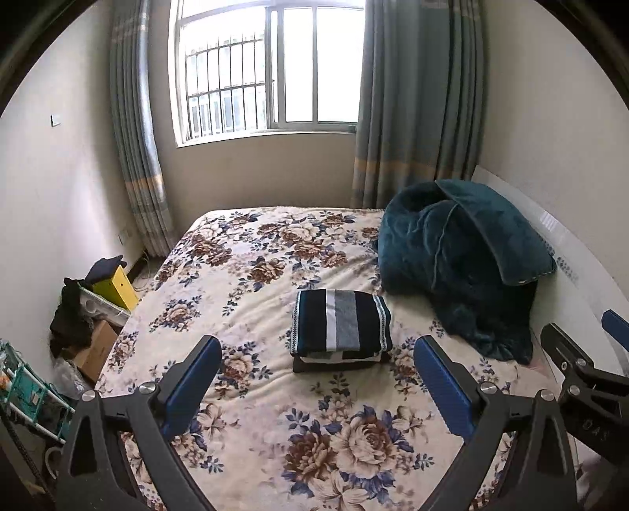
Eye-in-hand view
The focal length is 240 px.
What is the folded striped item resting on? The bed
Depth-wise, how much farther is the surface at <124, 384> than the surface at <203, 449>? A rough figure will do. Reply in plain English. The surface at <124, 384> is farther by 124 millimetres.
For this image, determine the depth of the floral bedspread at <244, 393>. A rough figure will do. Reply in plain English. Roughly 691 millimetres.
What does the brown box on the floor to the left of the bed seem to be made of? Cardboard
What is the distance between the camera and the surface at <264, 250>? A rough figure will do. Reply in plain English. Roughly 1291 millimetres from the viewpoint.
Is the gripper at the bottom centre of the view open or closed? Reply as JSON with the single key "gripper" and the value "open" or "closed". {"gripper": "open"}
